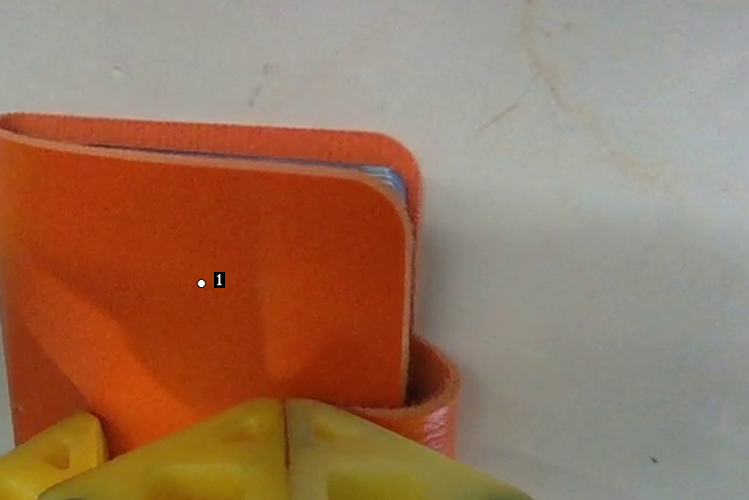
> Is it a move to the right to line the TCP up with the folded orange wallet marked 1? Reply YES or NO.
NO
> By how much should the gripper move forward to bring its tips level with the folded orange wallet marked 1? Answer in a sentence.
I'd say 0.6 cm.
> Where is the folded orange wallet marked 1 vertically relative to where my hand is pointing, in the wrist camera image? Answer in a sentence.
You need 2.2 cm up.
